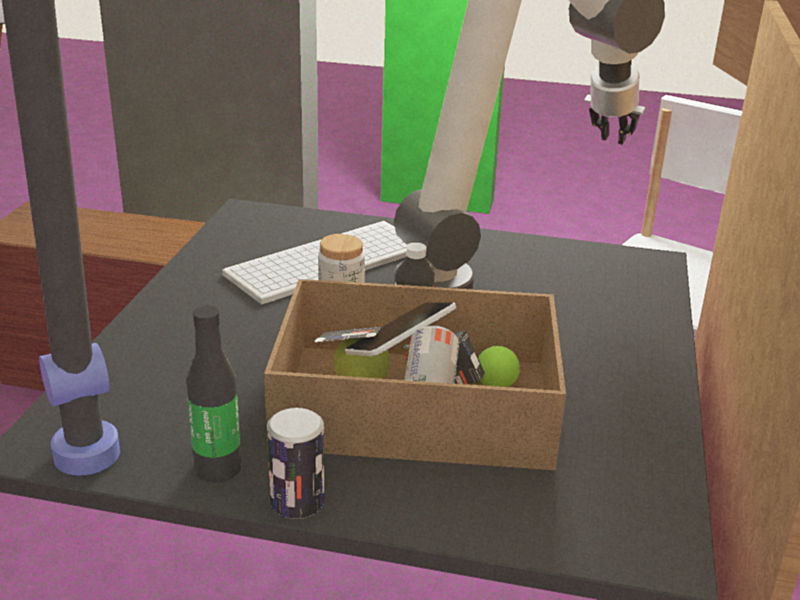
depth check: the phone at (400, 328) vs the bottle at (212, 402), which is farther the phone
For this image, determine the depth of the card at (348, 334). around 1.38 metres
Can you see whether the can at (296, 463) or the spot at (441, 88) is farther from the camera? the spot at (441, 88)
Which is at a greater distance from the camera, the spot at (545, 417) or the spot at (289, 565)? the spot at (289, 565)
